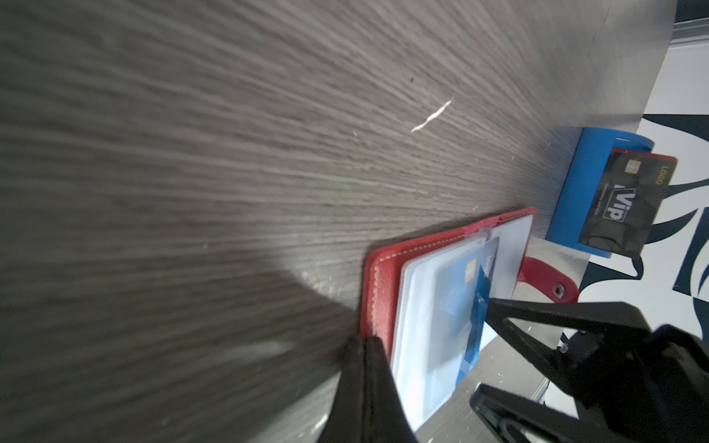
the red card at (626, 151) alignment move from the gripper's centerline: 23.6 cm to the right, then 3.7 cm up
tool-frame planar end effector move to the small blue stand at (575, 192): 20.1 cm to the right, then 0.3 cm up
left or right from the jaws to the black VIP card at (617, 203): Right
